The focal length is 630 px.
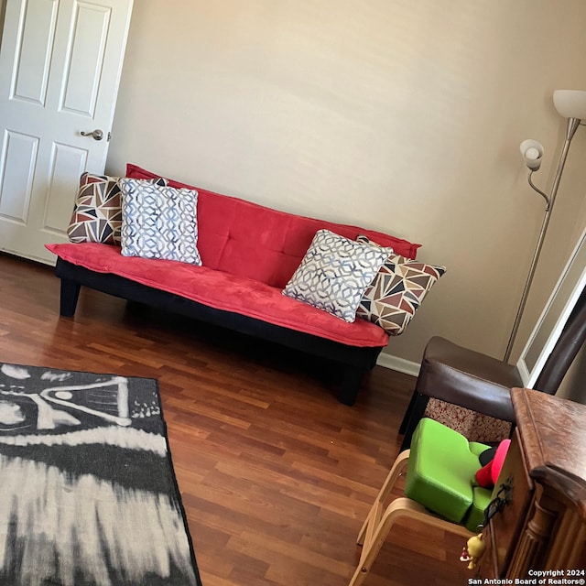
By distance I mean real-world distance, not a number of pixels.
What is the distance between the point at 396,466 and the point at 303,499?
43 cm

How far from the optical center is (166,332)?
3.51 m

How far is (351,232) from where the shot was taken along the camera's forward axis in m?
3.64

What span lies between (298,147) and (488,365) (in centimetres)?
183

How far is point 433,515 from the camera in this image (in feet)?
4.99

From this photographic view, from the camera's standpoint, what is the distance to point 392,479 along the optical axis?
1.89 meters

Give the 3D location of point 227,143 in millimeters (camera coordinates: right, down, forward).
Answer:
(-417, -953, 3992)

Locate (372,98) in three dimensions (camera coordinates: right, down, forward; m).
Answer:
(0.48, -1.17, 3.78)

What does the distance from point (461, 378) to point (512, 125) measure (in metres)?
1.79

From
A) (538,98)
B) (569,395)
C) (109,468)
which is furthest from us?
(538,98)

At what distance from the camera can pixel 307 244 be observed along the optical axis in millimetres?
3650

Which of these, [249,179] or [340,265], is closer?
[340,265]

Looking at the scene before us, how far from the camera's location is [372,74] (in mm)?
3752

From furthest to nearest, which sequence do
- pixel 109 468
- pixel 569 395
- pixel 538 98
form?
pixel 538 98, pixel 569 395, pixel 109 468

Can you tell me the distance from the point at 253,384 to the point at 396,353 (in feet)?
4.05

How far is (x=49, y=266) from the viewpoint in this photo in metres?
4.18

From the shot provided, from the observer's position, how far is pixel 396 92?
3.74 meters

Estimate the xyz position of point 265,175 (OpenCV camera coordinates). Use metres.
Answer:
(-0.18, -0.75, 3.97)

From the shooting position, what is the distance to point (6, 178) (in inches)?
163

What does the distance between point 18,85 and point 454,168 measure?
9.18 ft

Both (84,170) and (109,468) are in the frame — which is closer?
(109,468)

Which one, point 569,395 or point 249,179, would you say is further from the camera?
point 249,179

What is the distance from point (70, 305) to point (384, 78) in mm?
2227
